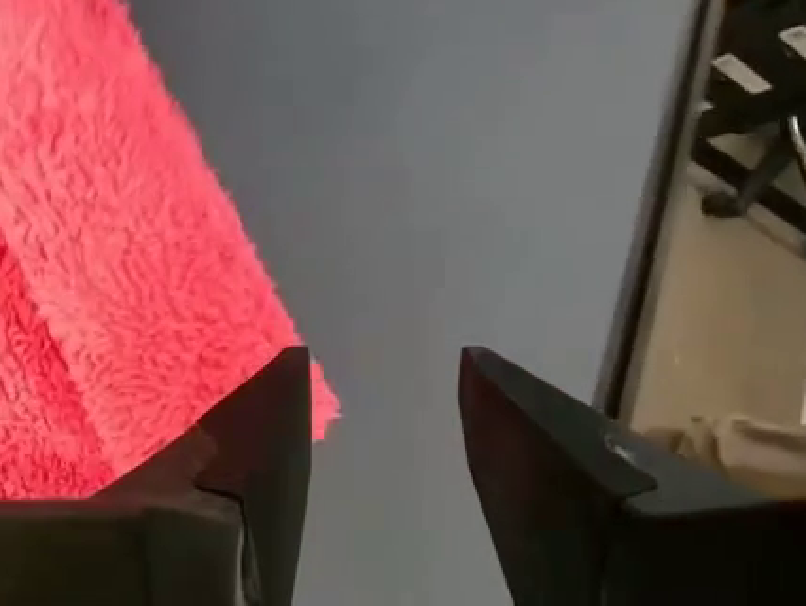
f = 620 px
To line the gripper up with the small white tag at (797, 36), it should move 27 cm right and 6 cm up.
